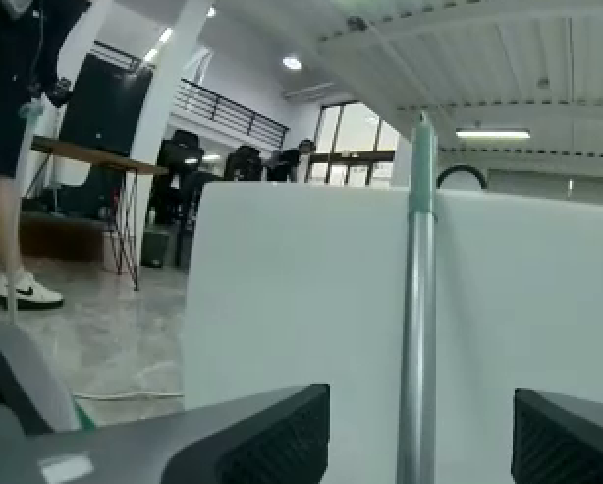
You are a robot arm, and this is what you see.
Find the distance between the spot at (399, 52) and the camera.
About 300.2 centimeters
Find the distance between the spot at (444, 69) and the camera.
About 300.1 centimeters
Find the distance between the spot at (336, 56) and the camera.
About 341.2 centimeters
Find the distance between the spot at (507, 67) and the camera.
About 246.2 centimeters
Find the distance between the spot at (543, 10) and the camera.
About 142.5 centimeters
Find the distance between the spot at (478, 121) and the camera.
About 358.4 centimeters
